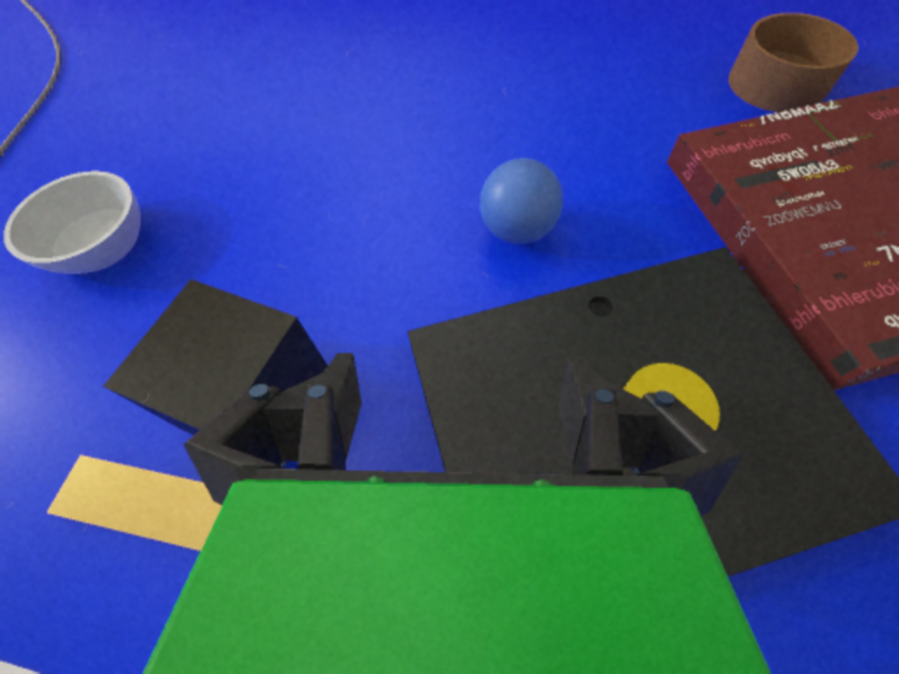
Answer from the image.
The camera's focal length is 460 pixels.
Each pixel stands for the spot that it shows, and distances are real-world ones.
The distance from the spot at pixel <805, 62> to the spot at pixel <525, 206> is 25.4 cm.
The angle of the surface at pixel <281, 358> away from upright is 1 degree.
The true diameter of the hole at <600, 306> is 1.2 cm.
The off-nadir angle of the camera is 29 degrees.
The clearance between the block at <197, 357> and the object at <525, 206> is 10.6 cm.
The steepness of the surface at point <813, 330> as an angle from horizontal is 90 degrees.
